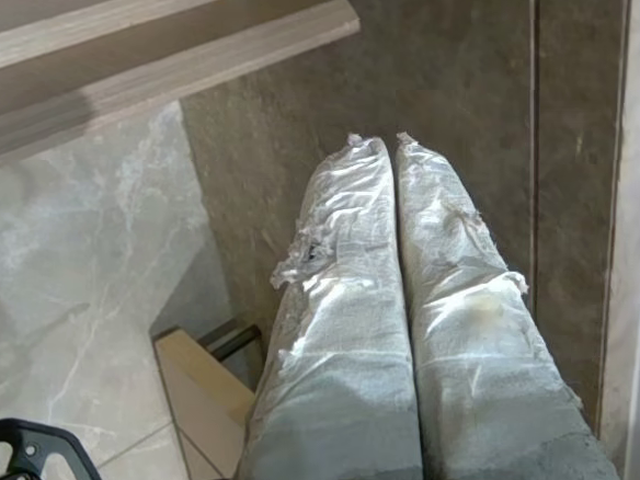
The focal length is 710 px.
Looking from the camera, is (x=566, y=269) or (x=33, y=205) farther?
(x=33, y=205)

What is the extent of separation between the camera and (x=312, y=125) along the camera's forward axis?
64.7 cm

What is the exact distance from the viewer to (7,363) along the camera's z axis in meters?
0.845

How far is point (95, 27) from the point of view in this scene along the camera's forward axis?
40.0 cm

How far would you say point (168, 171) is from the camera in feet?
2.936

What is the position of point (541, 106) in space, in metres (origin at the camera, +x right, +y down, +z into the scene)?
(0.136, -0.082, 0.426)

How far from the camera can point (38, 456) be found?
16.80 inches

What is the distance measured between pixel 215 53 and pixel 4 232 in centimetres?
52.3

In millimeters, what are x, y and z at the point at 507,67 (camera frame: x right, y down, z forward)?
(117, -108, 433)

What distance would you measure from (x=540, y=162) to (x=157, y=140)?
0.550 meters

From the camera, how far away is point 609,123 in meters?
0.394

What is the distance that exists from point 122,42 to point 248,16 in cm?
7.2

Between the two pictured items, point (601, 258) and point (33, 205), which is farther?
point (33, 205)

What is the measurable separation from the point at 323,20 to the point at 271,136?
32.6 centimetres

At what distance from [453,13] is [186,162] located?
52.9 centimetres

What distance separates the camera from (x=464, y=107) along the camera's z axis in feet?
1.577

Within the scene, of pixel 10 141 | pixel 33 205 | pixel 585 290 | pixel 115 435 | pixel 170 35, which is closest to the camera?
pixel 10 141

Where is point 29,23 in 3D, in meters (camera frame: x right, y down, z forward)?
(-0.160, -0.119, 0.383)

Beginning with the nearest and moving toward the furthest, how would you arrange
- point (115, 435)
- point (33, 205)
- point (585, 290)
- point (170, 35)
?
point (170, 35), point (585, 290), point (33, 205), point (115, 435)

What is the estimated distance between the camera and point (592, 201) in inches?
16.90

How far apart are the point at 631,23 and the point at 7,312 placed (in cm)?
72.8

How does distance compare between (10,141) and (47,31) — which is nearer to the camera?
(10,141)

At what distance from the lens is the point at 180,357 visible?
94.2 cm
